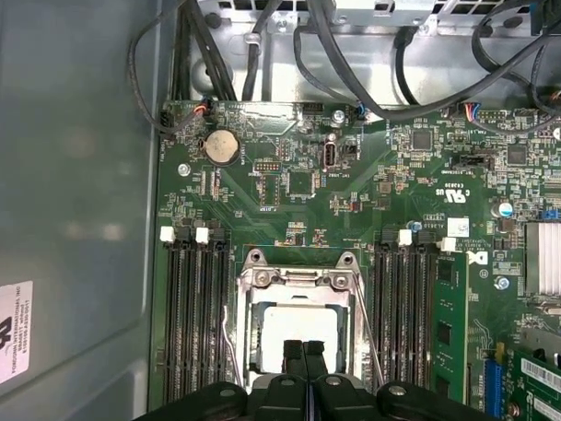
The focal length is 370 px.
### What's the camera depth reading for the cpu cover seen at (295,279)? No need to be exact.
Its depth is about 21cm.

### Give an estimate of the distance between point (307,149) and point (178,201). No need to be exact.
It comes to 9cm.

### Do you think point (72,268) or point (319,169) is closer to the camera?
Point (72,268) sits closer.

